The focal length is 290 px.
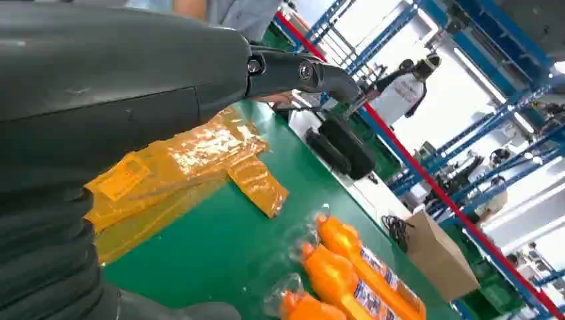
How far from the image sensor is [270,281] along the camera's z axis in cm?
42.8

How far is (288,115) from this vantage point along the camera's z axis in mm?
990

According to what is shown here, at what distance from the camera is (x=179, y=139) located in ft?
1.624
